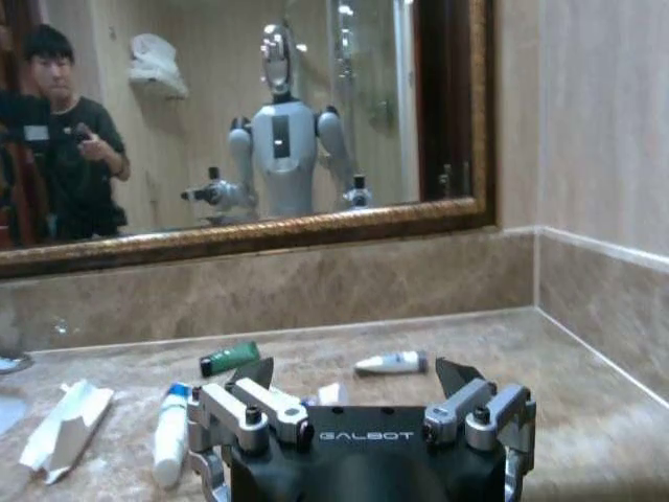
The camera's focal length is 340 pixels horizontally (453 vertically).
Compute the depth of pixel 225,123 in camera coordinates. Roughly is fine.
Approximately 2.8 meters.
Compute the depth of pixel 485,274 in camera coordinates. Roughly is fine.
Approximately 0.7 meters.
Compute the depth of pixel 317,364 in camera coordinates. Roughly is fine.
Approximately 0.6 meters.
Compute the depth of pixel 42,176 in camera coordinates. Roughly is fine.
Approximately 1.5 meters.
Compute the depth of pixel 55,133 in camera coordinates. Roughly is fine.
Approximately 1.6 meters.
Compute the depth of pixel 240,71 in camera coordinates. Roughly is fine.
Approximately 3.0 meters.
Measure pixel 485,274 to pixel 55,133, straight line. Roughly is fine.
Approximately 1.9 meters.
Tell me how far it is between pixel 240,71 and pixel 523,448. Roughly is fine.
Approximately 3.3 meters.
